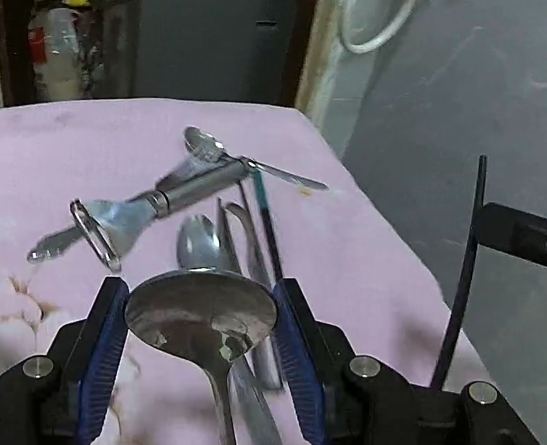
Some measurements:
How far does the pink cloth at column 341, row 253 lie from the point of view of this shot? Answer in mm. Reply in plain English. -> The pink cloth at column 341, row 253 has a depth from the camera of 313 millimeters.
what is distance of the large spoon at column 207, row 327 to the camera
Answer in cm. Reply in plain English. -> The z-distance from the camera to the large spoon at column 207, row 327 is 12.2 centimeters.
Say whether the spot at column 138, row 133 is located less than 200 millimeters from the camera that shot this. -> No
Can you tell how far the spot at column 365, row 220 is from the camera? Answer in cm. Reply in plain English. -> The distance between the lens and the spot at column 365, row 220 is 35.0 centimeters.
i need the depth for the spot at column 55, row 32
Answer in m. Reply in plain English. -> The camera sees the spot at column 55, row 32 at a depth of 1.249 meters.
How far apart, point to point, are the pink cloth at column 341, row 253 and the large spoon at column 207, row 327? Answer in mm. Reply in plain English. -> The direct distance between the pink cloth at column 341, row 253 and the large spoon at column 207, row 327 works out to 205 millimeters.
